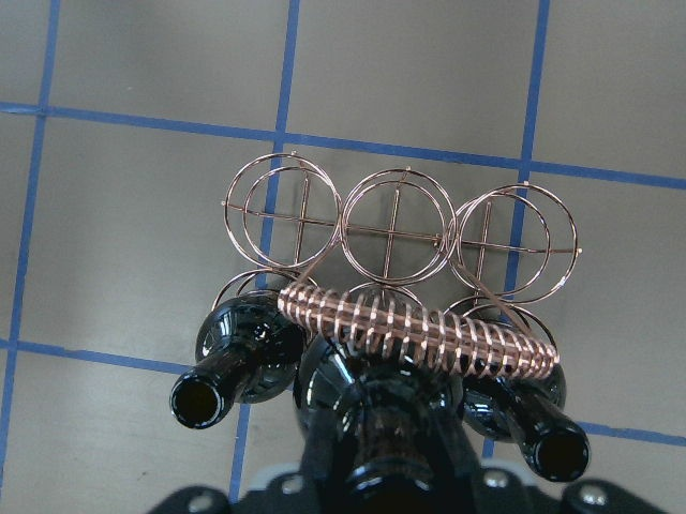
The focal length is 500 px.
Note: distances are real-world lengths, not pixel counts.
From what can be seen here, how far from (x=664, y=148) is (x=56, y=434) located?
656 millimetres

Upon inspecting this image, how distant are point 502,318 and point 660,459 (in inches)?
8.06

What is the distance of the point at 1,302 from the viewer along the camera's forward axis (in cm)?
50.2

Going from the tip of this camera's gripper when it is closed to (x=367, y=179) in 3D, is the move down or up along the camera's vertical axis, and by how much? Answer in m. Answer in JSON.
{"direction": "up", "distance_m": 0.119}

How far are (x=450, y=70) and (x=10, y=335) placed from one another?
513 mm

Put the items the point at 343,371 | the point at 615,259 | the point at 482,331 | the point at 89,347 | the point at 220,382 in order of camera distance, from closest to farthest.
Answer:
the point at 482,331, the point at 343,371, the point at 220,382, the point at 615,259, the point at 89,347

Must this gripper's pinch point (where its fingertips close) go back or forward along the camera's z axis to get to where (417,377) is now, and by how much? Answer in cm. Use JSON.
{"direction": "forward", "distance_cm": 1.9}

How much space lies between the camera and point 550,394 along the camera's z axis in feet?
1.016

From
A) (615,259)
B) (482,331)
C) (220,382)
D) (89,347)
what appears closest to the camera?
(482,331)

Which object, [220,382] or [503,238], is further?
[503,238]

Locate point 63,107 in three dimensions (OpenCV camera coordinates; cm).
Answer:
(-28.6, -14.7, 49.4)

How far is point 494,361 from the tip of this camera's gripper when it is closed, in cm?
4.4

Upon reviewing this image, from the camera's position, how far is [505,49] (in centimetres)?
46.8

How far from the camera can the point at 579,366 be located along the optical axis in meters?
0.468

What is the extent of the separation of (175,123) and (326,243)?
191 mm

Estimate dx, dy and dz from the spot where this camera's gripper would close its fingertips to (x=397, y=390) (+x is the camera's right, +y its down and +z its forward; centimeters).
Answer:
(0.5, -1.4, 0.7)

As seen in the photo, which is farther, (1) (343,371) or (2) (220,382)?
(2) (220,382)

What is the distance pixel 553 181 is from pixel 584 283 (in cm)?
10.0

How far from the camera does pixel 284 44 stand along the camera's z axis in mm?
480

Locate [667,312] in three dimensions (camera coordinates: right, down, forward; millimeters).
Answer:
(298, 55, 463)

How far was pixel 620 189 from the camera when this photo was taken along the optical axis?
0.463m

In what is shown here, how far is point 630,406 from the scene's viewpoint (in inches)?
18.35

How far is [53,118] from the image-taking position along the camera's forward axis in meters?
0.495

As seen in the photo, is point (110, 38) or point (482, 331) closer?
point (482, 331)

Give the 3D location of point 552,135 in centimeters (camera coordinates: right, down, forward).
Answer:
(19.2, -11.2, 46.6)

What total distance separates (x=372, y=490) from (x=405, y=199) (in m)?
0.381

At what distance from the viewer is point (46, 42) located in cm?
49.4
